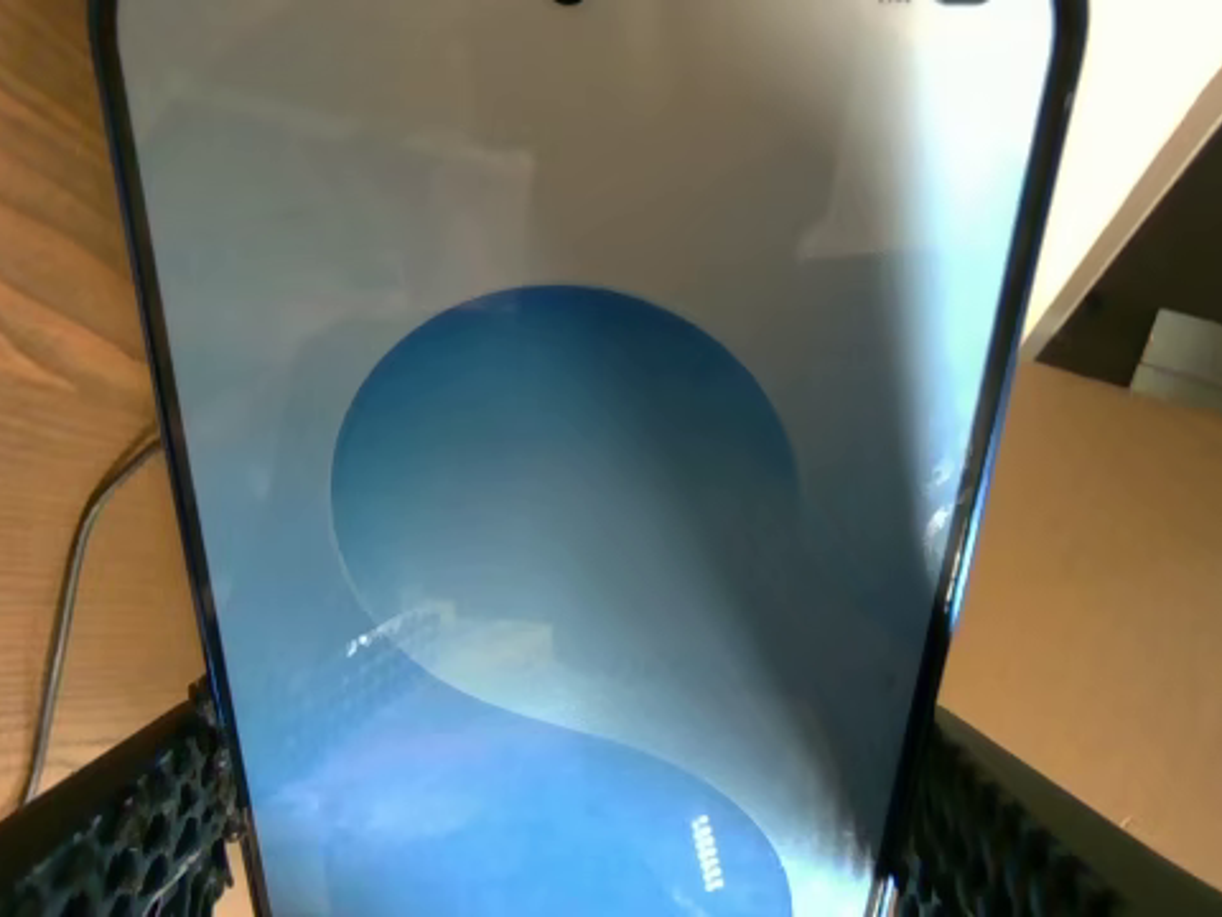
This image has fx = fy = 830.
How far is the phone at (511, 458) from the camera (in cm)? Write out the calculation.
Physical size ≈ 7.4 cm
Opposite edges: (171, 458), (989, 458)
Size in pixels = 989 - 171 = 818 px
Distance from the camera = focal length · physical size / size in pixels = 830 · 7.4 / 818 = 7.5 cm
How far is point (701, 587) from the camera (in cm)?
7.9
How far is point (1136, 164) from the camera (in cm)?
47.5
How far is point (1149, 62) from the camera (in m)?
0.405
